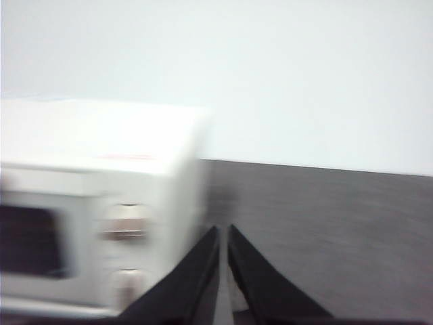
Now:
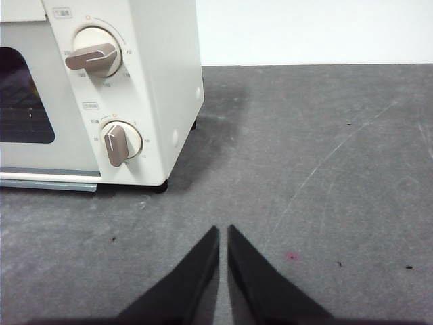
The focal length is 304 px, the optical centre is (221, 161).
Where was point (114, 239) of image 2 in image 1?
out of view
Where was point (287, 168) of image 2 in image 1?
hidden
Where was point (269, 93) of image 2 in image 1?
[259, 198]
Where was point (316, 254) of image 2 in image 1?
out of view
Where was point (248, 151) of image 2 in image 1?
hidden
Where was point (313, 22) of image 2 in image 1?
[297, 133]
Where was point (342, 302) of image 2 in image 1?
out of view
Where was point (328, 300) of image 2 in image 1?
out of view
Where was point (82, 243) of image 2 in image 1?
out of view
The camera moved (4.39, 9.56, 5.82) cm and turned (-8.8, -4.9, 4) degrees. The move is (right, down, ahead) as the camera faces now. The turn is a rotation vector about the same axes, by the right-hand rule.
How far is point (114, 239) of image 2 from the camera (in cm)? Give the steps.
In image 1: out of view, so can't triangulate
Depth ≈ 27.6 cm
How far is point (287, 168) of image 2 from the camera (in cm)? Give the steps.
In image 1: hidden, so can't triangulate
Depth ≈ 35.4 cm
